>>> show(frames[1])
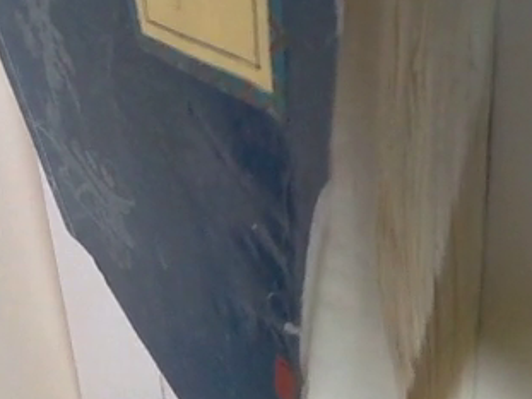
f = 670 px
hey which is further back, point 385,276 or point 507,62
point 385,276

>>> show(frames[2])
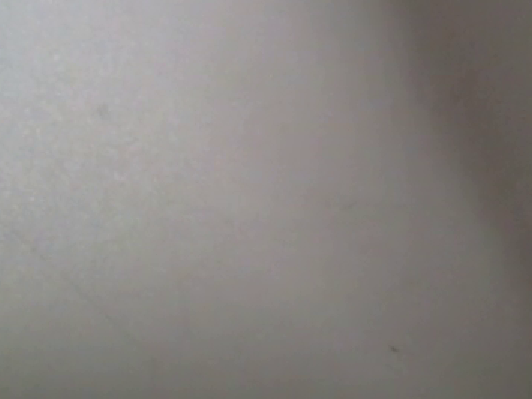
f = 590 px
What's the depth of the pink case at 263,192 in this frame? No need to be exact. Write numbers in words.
six centimetres

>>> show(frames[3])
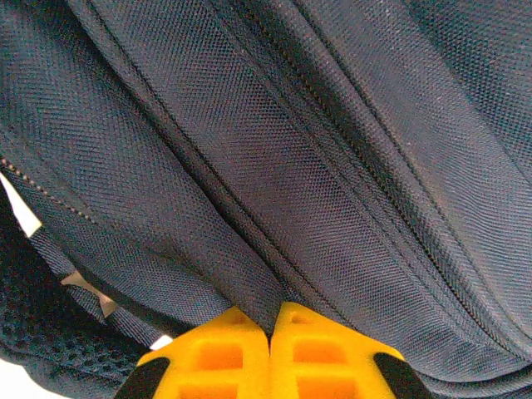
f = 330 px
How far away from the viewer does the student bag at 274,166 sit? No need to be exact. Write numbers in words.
seven centimetres

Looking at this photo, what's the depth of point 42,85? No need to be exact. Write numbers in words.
six centimetres

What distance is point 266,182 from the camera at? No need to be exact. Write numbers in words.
seven centimetres

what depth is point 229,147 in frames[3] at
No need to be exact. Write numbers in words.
seven centimetres

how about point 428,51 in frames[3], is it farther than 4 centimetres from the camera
yes

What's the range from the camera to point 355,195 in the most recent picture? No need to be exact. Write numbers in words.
eight centimetres

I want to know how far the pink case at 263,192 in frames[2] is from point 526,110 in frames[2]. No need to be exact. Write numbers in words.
three centimetres

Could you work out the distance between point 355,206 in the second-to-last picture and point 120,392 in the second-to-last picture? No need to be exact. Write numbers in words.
three centimetres

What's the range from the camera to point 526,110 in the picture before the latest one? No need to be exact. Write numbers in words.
six centimetres

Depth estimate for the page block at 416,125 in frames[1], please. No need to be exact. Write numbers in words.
eight centimetres

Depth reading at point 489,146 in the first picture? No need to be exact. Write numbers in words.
seven centimetres

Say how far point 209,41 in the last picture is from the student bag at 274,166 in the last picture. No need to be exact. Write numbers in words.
three centimetres

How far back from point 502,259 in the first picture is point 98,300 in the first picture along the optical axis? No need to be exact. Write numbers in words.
nineteen centimetres

